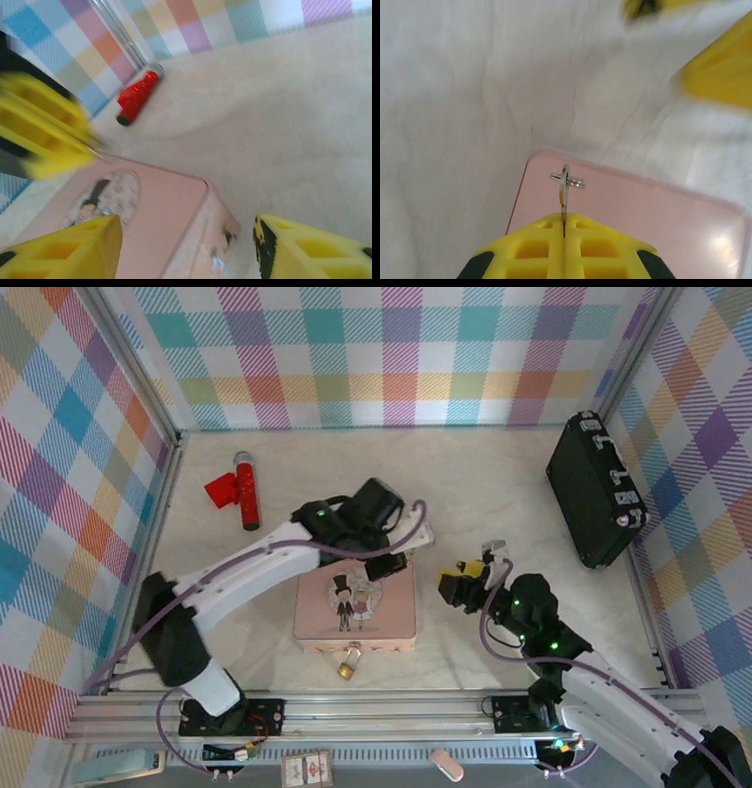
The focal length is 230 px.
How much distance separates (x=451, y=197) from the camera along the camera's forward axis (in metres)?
0.28

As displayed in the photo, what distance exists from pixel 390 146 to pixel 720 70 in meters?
0.36

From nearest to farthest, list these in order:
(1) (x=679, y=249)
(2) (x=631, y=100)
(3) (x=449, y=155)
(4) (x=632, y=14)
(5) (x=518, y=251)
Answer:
(5) (x=518, y=251)
(4) (x=632, y=14)
(1) (x=679, y=249)
(2) (x=631, y=100)
(3) (x=449, y=155)

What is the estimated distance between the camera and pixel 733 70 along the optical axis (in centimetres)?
7.2

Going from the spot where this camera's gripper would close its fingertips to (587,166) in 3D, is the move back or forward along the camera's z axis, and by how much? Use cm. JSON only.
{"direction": "forward", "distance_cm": 9.0}

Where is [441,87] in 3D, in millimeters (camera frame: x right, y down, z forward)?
(-160, -71, 301)

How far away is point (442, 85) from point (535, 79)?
126mm

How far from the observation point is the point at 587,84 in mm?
278

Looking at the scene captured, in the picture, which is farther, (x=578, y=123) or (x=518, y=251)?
(x=578, y=123)

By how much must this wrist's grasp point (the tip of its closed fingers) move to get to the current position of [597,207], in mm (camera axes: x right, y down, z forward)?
(27, 17, 86)

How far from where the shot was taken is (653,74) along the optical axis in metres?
0.27

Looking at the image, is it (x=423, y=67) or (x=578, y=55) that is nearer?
(x=578, y=55)

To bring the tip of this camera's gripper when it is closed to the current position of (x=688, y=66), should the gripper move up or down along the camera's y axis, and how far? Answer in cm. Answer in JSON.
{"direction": "up", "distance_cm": 6.2}

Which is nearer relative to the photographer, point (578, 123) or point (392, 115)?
point (578, 123)

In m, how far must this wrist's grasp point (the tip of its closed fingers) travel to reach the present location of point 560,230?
0.02

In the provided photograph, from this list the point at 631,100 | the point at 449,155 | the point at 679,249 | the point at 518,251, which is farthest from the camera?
the point at 449,155

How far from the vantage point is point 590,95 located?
0.905 ft

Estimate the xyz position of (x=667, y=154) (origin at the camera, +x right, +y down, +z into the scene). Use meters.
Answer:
(0.119, 0.017, 0.258)

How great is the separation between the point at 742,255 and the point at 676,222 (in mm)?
50

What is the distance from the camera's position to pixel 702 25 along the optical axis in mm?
268

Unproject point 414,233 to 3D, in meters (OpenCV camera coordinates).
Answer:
(-0.186, 0.118, 0.285)

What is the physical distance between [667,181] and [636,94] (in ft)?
0.35

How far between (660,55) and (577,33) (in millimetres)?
106

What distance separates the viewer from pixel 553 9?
0.961 ft

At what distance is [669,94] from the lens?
0.27 metres

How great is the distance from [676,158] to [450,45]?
322mm

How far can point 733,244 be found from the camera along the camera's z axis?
165 mm
